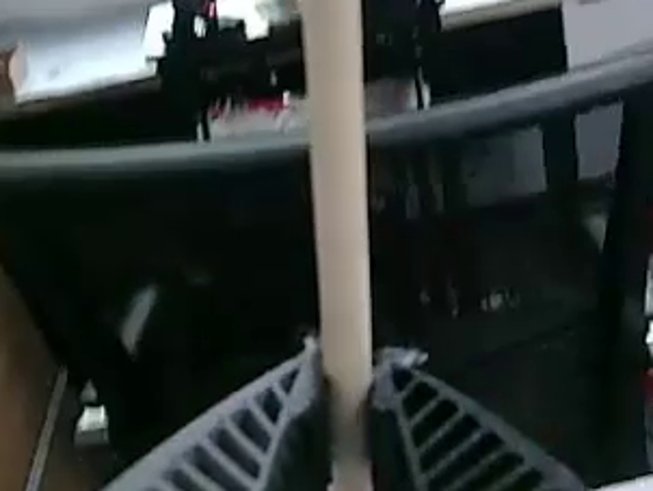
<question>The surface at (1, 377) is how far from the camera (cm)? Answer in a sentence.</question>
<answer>The z-distance from the camera to the surface at (1, 377) is 138.9cm.</answer>
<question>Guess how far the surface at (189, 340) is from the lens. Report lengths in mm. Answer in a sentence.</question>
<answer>The camera is separated from the surface at (189, 340) by 737mm.</answer>
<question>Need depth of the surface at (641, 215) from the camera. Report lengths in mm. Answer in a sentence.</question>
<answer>The depth of the surface at (641, 215) is 685mm.</answer>
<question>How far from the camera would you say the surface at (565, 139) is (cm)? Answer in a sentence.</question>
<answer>The surface at (565, 139) sits 64.1cm from the camera.</answer>
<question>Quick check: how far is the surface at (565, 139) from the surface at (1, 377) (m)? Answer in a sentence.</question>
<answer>The 3D distance between the surface at (565, 139) and the surface at (1, 377) comes to 0.993m.</answer>
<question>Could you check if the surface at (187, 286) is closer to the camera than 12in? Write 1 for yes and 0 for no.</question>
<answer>0</answer>
